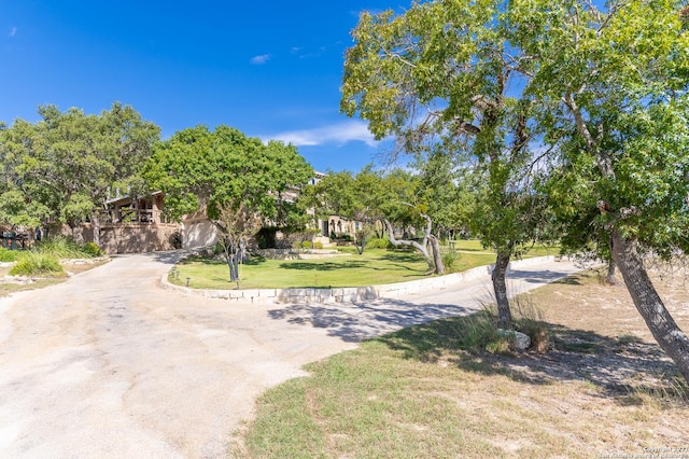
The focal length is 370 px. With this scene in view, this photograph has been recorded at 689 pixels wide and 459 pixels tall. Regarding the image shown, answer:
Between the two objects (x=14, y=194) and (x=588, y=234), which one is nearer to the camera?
(x=588, y=234)

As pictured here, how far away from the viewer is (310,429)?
3.96m

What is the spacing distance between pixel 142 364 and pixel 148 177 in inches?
707

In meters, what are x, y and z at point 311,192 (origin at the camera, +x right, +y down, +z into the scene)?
(-2.17, -2.46, 24.75)

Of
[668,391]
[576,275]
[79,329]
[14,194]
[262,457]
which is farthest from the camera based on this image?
[14,194]

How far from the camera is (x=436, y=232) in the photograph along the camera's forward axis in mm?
27500

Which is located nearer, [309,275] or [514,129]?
[514,129]

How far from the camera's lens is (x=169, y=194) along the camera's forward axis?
20.9m

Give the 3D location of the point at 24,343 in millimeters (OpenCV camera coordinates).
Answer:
(-6405, 2272, 7480)

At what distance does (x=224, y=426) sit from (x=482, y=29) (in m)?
6.16

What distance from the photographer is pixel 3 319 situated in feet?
31.1

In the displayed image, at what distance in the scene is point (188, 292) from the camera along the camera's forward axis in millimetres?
12797

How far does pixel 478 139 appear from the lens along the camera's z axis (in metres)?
6.06

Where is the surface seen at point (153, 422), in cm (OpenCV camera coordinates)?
(-213, 216, 418)

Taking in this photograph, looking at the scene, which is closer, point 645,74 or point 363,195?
point 645,74

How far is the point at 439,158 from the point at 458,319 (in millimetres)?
4062

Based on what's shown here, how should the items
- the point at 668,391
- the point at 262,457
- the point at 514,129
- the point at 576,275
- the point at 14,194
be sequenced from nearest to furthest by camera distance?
the point at 262,457 < the point at 668,391 < the point at 514,129 < the point at 576,275 < the point at 14,194

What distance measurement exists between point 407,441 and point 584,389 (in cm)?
307

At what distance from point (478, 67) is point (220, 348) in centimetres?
659

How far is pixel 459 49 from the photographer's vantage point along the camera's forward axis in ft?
18.2

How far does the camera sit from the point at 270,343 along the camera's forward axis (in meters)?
7.49

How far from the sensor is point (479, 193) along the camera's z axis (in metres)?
7.99

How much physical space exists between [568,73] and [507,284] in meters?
12.1
